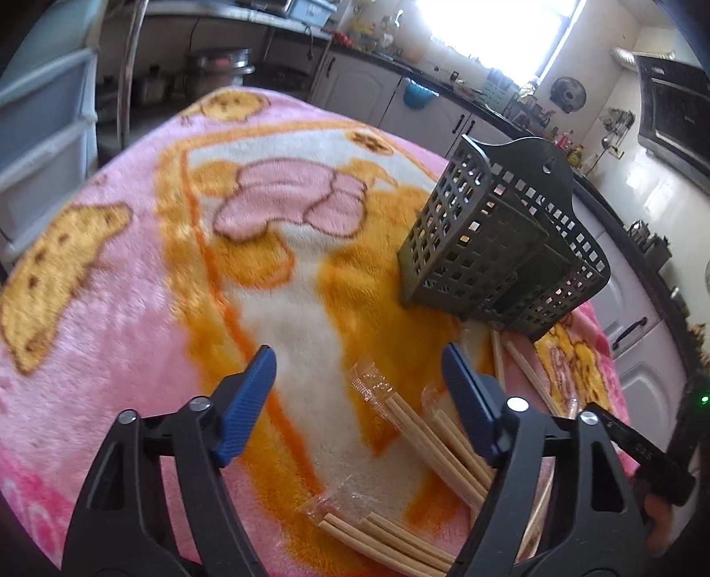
Prompt: is the dark slotted caddy seen at [501, 248] more distant from the lens than point [318, 492]
Response: Yes

Prompt: How much further from the camera does point [512, 107] appear to be than point [199, 123]? (in centimeters) No need to be exact.
Response: 108 centimetres

Prompt: Say which is more distant from the camera: point [340, 509] or point [407, 347].
Response: Point [407, 347]

